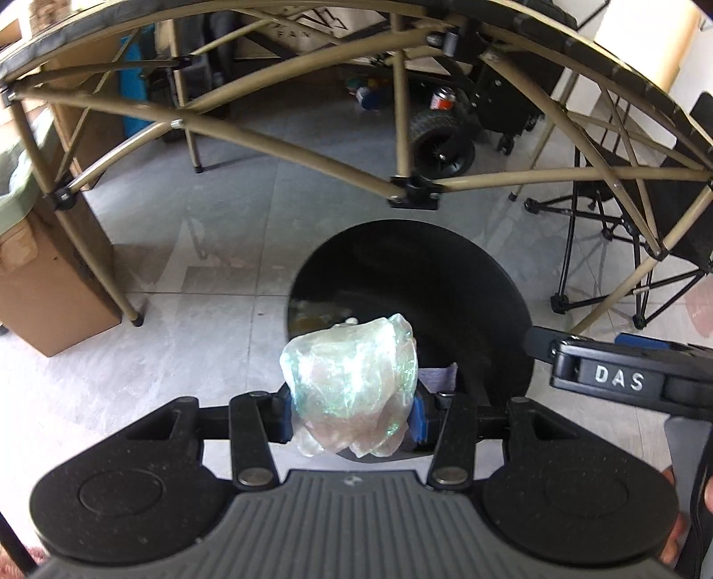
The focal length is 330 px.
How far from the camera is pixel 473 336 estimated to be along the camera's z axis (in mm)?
364

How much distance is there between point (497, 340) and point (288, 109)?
3.068ft

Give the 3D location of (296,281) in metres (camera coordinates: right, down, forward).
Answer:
(-0.047, -0.013, 0.266)

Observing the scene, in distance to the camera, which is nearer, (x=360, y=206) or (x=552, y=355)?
(x=552, y=355)

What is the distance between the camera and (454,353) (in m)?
0.410

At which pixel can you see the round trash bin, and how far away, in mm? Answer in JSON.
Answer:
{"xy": [468, 285], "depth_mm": 346}

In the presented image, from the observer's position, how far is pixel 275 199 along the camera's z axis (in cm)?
69.5

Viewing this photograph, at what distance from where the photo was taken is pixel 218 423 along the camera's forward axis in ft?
0.291

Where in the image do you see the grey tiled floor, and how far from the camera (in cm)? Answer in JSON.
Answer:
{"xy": [187, 276], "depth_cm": 57.1}

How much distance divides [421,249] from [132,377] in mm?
492

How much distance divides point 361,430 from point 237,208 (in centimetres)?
65.6

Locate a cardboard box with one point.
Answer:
[40, 285]

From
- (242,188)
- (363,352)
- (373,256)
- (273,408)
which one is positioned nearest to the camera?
(273,408)

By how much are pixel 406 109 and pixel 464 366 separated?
1.003 feet

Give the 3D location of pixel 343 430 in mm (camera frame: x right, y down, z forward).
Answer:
(-4, 48, 113)

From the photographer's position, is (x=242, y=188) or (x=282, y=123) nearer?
(x=242, y=188)

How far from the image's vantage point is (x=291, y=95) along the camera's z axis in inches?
38.13

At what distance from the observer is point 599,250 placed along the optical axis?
2.516 ft

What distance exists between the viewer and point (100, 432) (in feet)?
1.304

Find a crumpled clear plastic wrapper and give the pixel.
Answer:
(352,374)

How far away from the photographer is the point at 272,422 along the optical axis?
94mm
